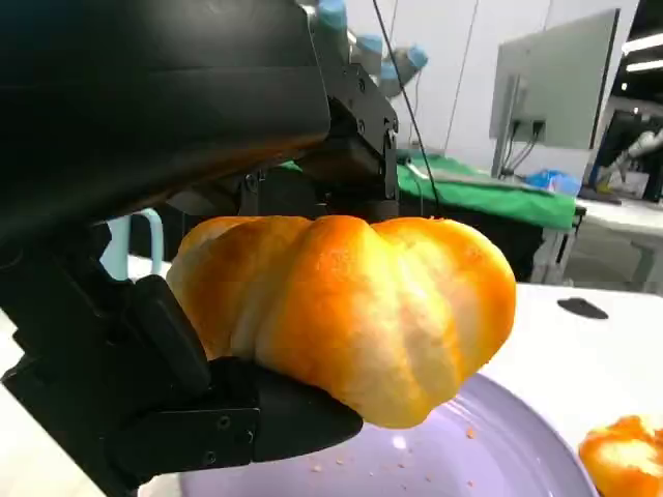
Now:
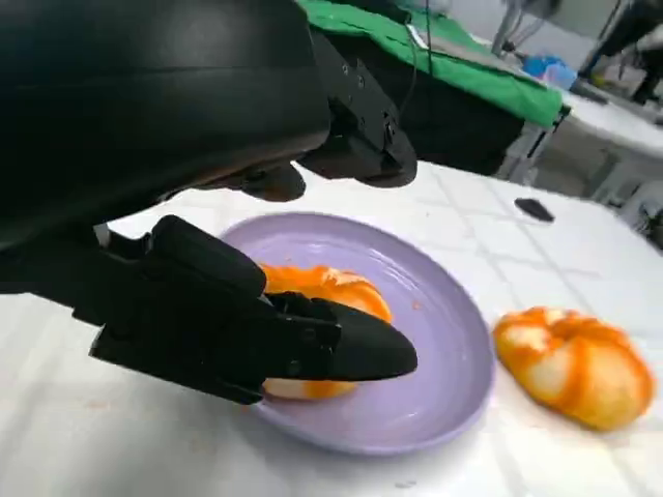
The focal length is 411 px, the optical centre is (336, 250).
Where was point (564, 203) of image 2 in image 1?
[614, 298]
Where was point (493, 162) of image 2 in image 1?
[522, 271]
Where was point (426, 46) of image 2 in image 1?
[428, 177]
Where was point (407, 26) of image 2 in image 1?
[407, 165]
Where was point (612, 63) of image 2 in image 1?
[612, 171]
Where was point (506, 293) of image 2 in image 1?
[578, 404]
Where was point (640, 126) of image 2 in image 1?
[660, 216]
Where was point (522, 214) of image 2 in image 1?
[569, 314]
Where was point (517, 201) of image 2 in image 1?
[560, 302]
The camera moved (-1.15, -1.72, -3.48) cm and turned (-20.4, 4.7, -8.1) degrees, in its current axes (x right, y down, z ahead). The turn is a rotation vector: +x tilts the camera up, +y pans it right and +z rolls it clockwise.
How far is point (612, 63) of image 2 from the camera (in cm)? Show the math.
In image 1: (612, 171)
Lens distortion: small
With the camera's turn undone = (612, 171) rotated by (20.4, -4.7, 8.1) degrees = (615, 54)
Parallax in y = 54 - 63 = -9 px, too small to triangulate
Depth ≈ 227.0 cm
